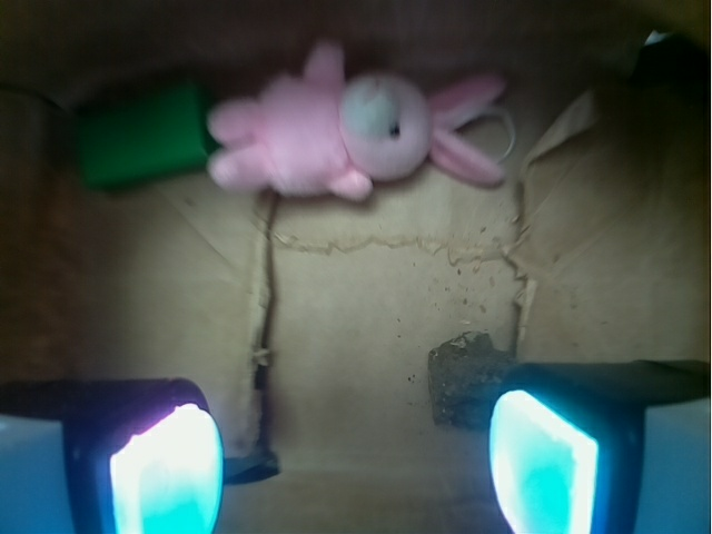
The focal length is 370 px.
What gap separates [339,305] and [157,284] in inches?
3.40

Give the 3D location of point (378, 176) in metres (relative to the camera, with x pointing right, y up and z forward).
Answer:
(0.015, 0.036, 0.139)

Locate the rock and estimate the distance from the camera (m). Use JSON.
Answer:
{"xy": [467, 373], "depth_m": 0.151}

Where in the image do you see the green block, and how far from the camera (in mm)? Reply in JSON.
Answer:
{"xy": [146, 138], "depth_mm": 147}

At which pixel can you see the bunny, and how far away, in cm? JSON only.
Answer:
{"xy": [356, 134], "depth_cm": 12.2}

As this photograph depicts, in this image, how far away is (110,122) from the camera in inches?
5.90

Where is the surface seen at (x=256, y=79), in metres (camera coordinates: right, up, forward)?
(-0.035, 0.082, 0.153)

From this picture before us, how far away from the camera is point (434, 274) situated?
0.515 ft

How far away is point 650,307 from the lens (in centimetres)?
14.2

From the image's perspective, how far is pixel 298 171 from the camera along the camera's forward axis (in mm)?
132

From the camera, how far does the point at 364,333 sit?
6.30 inches

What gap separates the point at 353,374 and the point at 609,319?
10.9cm

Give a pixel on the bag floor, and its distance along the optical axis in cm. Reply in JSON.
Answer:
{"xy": [367, 323], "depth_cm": 16.0}

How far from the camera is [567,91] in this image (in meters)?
0.147

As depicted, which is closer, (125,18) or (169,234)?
(125,18)

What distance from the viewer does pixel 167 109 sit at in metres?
0.145

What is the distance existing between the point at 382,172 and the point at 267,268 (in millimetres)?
66

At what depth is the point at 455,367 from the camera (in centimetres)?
15.3
